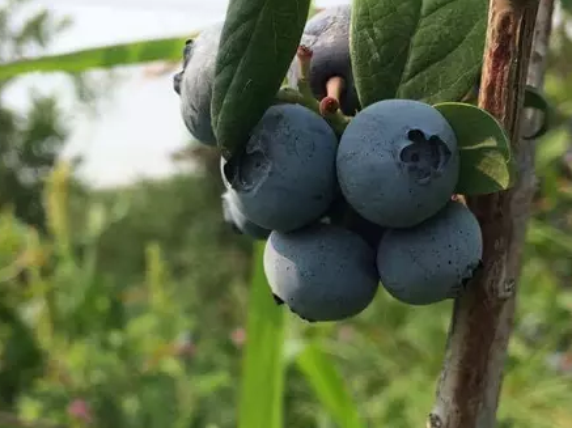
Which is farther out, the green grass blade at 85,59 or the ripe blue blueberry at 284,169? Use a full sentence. In terms of distance to the camera, between the green grass blade at 85,59 and the ripe blue blueberry at 284,169 the larger belongs to the green grass blade.
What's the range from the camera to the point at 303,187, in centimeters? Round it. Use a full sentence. The point at 303,187 sits 13 cm from the camera.
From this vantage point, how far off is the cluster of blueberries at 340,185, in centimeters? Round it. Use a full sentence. Along the camera's viewing axis, the cluster of blueberries at 340,185 is 13 cm out.
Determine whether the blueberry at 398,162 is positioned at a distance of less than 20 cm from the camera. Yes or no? Yes
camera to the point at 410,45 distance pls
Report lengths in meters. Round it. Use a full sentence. From the lens, the point at 410,45 is about 0.13 m away.
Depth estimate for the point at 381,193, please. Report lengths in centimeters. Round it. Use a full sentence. The point at 381,193 appears at a camera distance of 13 cm.
